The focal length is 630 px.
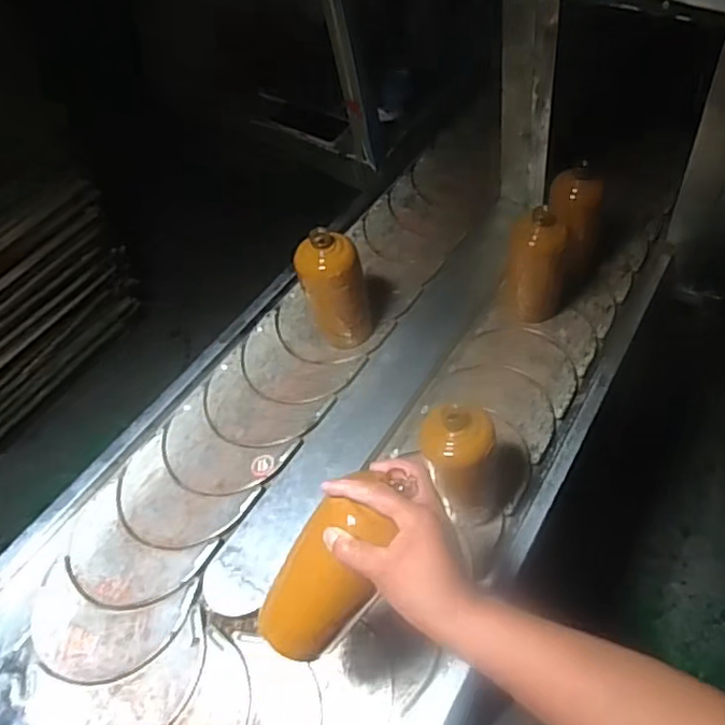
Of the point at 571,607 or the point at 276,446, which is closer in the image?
the point at 276,446

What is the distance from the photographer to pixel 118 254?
182.5 centimetres

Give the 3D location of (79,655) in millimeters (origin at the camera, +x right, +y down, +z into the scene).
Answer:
(-294, 317, 777)

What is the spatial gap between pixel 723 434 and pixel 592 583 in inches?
18.16

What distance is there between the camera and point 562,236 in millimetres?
815

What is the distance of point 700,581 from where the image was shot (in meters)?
1.340

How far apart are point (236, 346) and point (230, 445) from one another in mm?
161

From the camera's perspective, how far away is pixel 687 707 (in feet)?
1.163

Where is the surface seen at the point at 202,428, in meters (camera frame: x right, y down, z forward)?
(-0.202, 0.087, 0.920)

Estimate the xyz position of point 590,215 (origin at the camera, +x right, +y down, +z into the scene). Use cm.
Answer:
(34.7, -22.3, 89.7)

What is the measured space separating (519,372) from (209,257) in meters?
1.249

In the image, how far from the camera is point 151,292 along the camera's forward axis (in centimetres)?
191.3

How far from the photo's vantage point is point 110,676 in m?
0.755

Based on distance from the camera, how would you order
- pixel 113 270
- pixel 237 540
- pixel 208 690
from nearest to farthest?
1. pixel 208 690
2. pixel 237 540
3. pixel 113 270

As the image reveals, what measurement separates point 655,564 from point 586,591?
0.570 feet

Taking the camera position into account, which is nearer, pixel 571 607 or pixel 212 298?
pixel 571 607

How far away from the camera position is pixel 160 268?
1.899 meters

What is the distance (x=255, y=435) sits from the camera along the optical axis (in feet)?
2.981

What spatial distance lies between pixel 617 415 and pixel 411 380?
0.732m

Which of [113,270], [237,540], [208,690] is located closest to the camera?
[208,690]

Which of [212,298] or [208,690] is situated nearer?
[208,690]

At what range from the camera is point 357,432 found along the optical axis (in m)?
0.863

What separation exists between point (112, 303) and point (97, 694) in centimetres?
127.7
